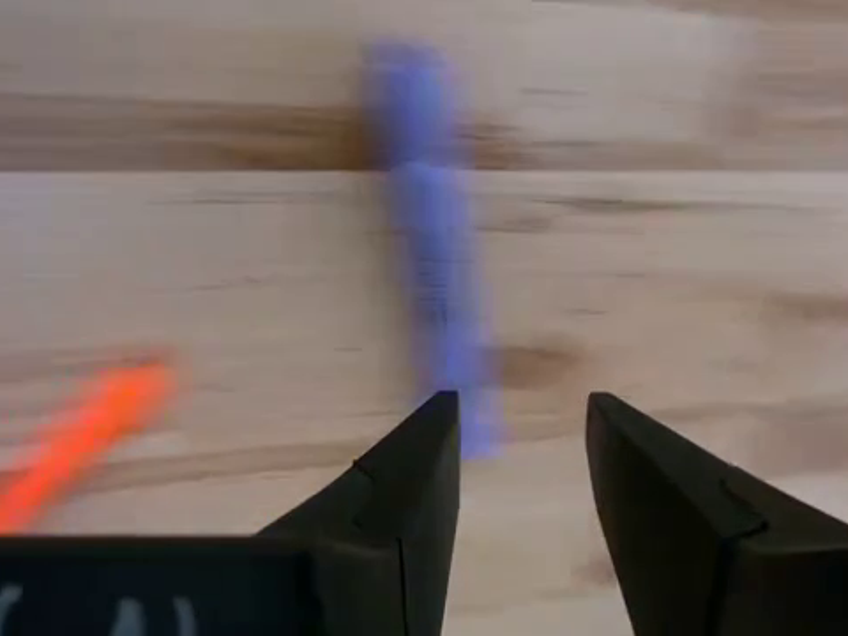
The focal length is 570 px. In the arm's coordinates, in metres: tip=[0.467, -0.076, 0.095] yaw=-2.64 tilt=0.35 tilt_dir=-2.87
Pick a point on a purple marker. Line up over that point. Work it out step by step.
Purple marker: at (431, 248)
Going straight down, the gripper lands at: (425, 282)
Offset right in the image ≈ 0.002 m
Offset up in the image ≈ 0.012 m
Image right, in the arm's axes = (cos(yaw), sin(yaw)) = (cos(-2.64), sin(-2.64)) = (-0.877, -0.481)
Image up, in the arm's axes = (-sin(yaw), cos(yaw)) = (0.481, -0.877)
Move = offset right · image right + offset up · image up = 0.002 · (-0.877, -0.481) + 0.012 · (0.481, -0.877) = (0.004, -0.011) m
Target = tip + move = (0.467, -0.076) + (0.004, -0.011) = (0.471, -0.087) m
Distance to move = √(0.004² + (-0.011)²) = 0.012 m
Lined up before moving (within 0.02 m)? 0.012 < 0.02, so yes
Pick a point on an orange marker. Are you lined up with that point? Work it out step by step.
Orange marker: at (60, 442)
Going straight down, the gripper lands at: (425, 282)
Offset right in the image ≈ -0.114 m
Offset up in the image ≈ -0.041 m
Image right, in the arm's axes = (cos(yaw), sin(yaw)) = (cos(-2.64), sin(-2.64)) = (-0.877, -0.481)
Image up, in the arm's axes = (-sin(yaw), cos(yaw)) = (0.481, -0.877)
Move = offset right · image right + offset up · image up = -0.114 · (-0.877, -0.481) + (-0.041) · (0.481, -0.877) = (0.080, 0.091) m
Target = tip + move = (0.467, -0.076) + (0.080, 0.091) = (0.547, 0.015) m
Distance to move = √(0.080² + 0.091²) = 0.121 m
Lined up (within 0.02 m)? 0.121 ≥ 0.02, so no
